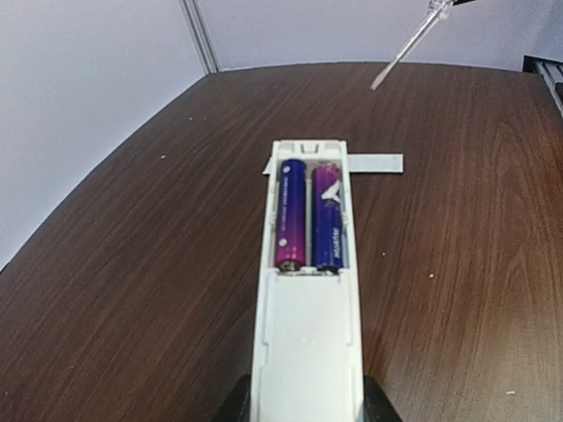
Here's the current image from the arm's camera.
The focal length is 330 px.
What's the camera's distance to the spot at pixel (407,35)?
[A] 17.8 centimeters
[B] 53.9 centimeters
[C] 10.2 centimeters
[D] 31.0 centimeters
B
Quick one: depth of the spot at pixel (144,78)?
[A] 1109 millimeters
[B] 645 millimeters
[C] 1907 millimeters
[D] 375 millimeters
B
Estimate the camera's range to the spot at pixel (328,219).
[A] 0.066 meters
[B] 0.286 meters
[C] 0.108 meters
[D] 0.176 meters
C
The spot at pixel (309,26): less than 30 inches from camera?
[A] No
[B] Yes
B
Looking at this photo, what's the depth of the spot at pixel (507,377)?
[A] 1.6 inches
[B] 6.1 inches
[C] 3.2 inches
B
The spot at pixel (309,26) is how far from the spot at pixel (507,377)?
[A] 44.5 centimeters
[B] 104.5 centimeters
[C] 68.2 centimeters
C
